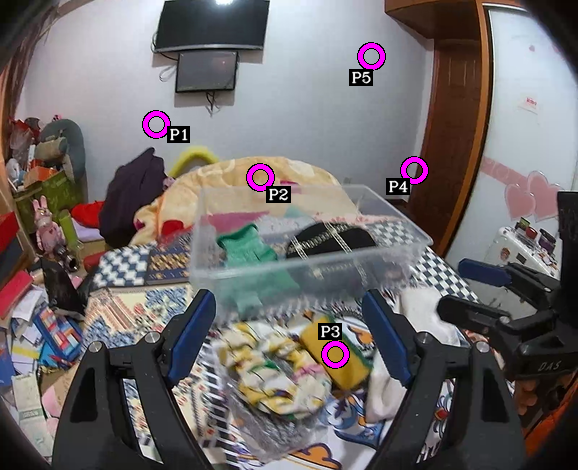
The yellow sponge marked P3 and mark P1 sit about 1629 millimeters from each other.
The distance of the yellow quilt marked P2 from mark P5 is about 1649 millimeters.
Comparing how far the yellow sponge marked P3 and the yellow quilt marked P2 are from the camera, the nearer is the yellow sponge.
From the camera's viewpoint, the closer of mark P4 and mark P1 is mark P1.
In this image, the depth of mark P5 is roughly 1365 millimeters.
